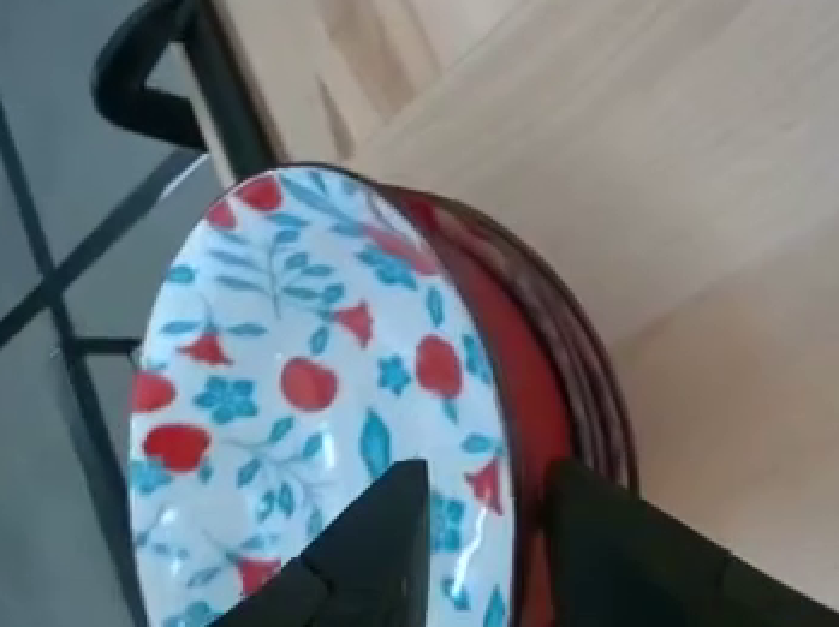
end effector to the white floral bowl at [316, 363] axial:
72mm
the white floral bowl at [316, 363] side-to-side offset:
35mm to the left
